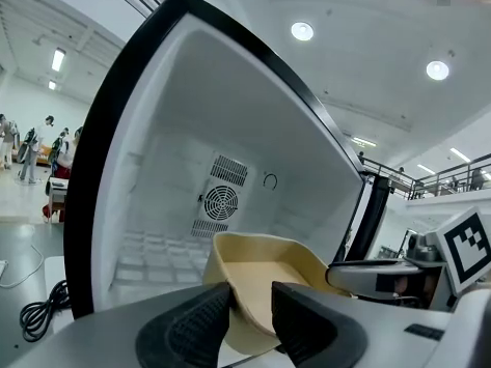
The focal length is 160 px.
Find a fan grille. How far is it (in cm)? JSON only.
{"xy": [221, 198], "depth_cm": 34.3}
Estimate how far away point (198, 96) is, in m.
0.17
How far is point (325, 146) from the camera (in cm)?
20.3
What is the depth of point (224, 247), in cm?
15.6
